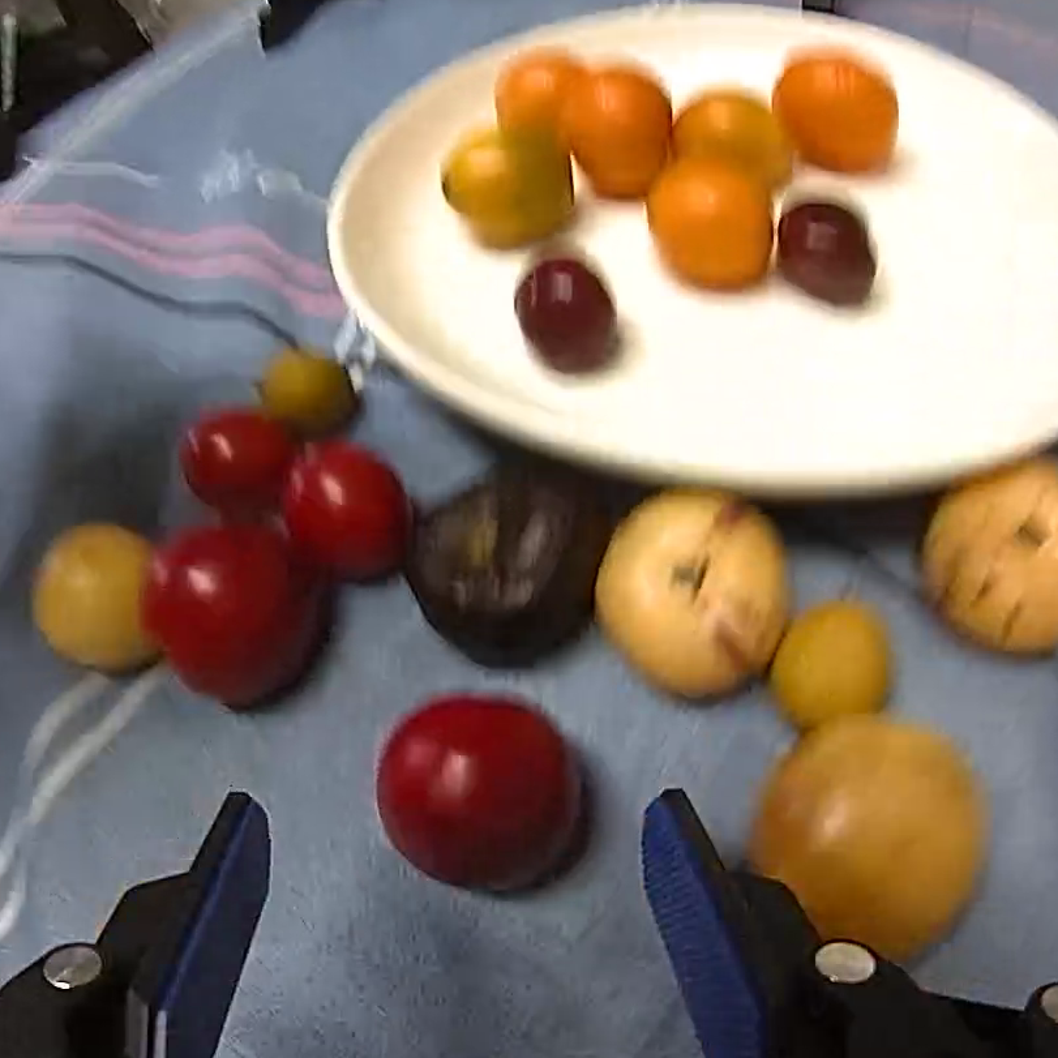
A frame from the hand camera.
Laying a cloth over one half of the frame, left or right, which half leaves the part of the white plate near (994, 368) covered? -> right
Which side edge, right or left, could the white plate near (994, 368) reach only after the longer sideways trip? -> left
